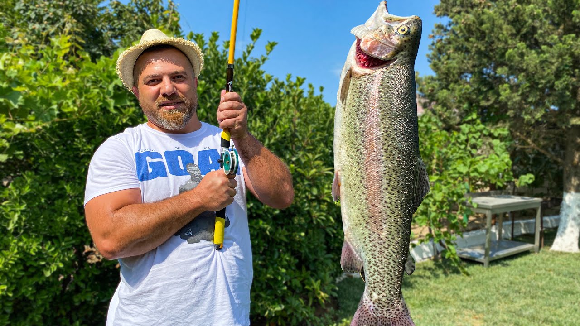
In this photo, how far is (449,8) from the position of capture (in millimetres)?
13414

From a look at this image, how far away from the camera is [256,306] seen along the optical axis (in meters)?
4.25

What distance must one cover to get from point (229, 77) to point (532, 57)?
8.23m

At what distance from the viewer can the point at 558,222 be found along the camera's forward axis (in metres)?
13.4

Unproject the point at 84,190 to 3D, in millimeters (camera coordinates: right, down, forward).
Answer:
(-1892, 252, 3584)

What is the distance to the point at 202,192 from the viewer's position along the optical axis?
1837mm

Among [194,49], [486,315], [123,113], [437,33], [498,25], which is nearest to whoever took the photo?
[194,49]

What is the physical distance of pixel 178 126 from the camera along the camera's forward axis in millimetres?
2113

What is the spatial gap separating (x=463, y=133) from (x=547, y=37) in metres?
2.59

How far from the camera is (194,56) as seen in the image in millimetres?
2275

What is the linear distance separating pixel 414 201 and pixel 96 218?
1.45 m

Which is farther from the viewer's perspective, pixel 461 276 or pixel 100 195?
pixel 461 276

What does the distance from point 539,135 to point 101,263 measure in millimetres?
10453

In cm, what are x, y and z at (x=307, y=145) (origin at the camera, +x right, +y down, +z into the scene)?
(22, -22, 482)

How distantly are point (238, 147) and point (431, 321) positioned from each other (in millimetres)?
4609

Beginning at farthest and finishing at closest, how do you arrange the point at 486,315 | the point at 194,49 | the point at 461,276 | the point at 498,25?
the point at 498,25 > the point at 461,276 > the point at 486,315 > the point at 194,49

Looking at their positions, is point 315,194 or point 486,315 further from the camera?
point 486,315

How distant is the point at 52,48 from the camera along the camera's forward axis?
442 centimetres

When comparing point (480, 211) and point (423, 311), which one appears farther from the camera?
point (480, 211)

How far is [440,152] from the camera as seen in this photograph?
800cm

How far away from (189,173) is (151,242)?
430 mm

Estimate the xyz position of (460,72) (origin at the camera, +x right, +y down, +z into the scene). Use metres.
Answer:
(4.49, -2.40, 10.29)

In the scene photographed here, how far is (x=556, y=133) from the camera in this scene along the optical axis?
1010 centimetres
